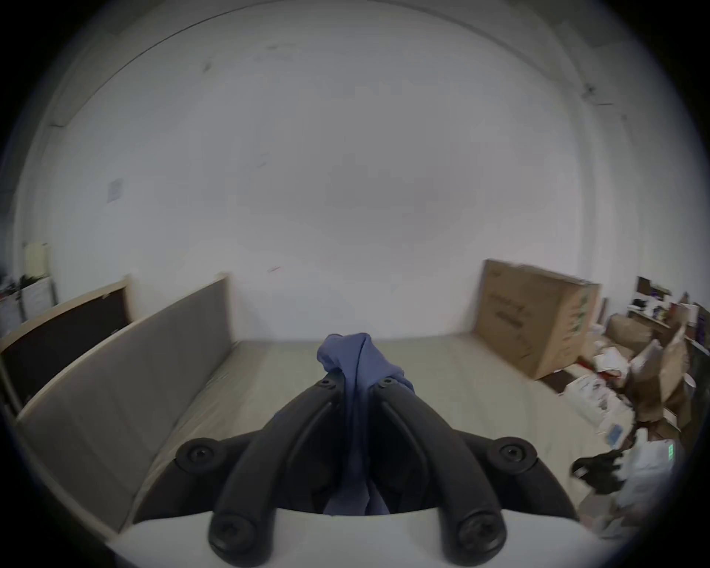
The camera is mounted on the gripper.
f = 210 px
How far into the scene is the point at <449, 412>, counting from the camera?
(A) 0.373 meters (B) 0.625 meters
B

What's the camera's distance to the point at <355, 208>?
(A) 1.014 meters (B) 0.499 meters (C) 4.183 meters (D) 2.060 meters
A

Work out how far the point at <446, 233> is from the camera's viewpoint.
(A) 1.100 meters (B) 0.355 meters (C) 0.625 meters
A

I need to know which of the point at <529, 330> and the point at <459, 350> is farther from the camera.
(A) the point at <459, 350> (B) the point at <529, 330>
A

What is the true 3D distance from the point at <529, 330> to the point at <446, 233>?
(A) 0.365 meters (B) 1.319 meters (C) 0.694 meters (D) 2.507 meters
C

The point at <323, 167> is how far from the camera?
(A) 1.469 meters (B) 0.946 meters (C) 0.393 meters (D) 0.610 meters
B

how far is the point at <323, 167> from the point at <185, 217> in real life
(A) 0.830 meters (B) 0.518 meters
A

